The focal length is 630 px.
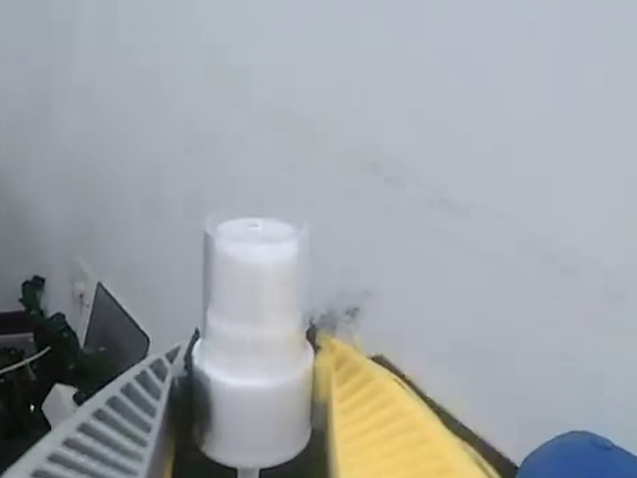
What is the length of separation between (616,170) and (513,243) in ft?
0.358

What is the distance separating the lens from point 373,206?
0.715 meters

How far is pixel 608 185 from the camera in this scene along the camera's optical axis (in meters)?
0.539

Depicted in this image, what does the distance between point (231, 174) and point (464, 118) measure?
380 mm

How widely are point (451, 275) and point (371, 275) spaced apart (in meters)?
0.105

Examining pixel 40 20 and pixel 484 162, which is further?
pixel 40 20

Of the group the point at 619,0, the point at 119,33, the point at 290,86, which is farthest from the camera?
the point at 119,33

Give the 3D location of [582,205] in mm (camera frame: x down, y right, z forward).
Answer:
(-29, 225, 554)

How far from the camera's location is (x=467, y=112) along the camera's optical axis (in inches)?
24.64

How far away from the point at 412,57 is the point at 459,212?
0.172m

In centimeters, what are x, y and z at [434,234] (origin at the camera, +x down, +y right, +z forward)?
(-0.5, 12.0, 66.2)

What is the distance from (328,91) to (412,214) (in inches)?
7.48

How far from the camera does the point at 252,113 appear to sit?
0.855m

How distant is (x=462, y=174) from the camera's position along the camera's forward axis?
634 mm

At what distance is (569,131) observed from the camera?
1.828 ft

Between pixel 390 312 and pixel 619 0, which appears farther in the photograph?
pixel 390 312

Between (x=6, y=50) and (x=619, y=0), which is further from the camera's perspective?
(x=6, y=50)

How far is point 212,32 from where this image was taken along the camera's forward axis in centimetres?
90.8

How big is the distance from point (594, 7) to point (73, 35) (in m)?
0.945

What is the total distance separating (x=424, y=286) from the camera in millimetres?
674

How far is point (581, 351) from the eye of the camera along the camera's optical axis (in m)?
0.561

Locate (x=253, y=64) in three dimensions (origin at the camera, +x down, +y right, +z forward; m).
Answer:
(-0.237, -0.088, 0.848)

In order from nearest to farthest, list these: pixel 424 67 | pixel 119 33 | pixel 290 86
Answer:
1. pixel 424 67
2. pixel 290 86
3. pixel 119 33
